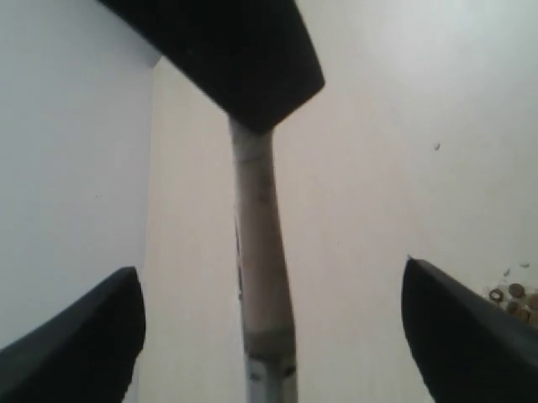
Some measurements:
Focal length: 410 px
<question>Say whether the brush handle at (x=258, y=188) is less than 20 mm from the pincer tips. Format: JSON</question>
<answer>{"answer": false}</answer>
